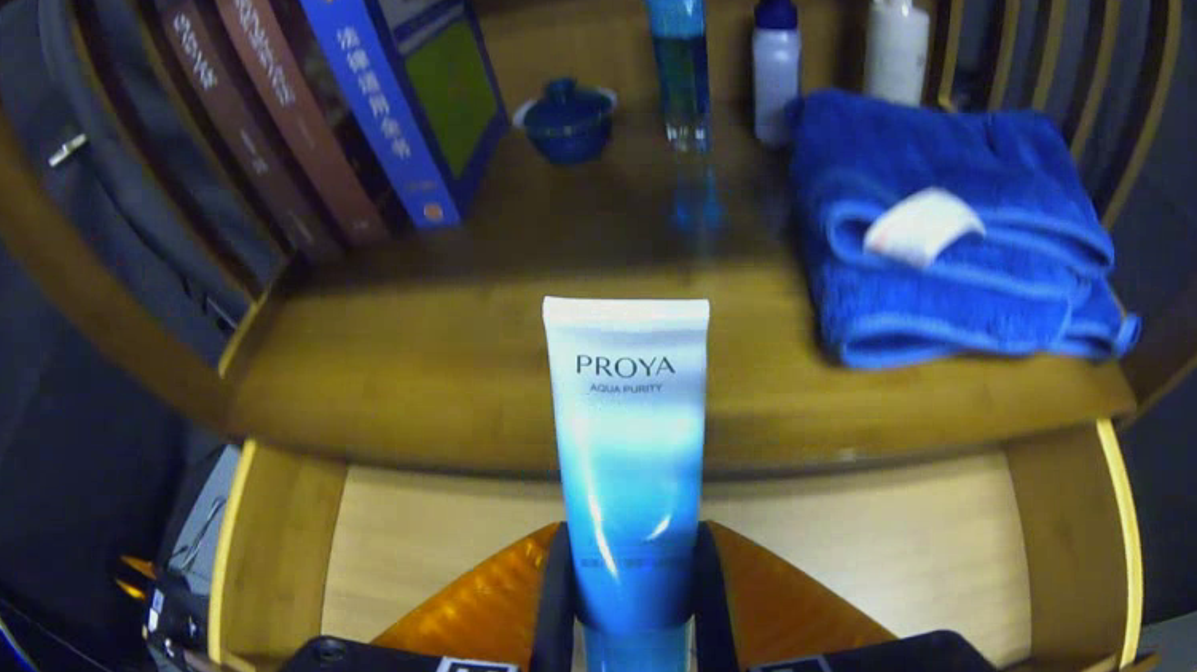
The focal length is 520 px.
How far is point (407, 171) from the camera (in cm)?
29.9
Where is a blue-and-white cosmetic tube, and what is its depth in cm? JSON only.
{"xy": [627, 448], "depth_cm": 11.7}
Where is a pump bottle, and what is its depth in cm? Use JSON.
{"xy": [894, 26], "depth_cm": 25.5}
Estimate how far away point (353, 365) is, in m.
0.262
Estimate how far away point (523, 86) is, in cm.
39.8
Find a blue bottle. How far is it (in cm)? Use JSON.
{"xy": [679, 67], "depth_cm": 29.5}
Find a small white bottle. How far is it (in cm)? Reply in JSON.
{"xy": [775, 62], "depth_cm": 28.8}
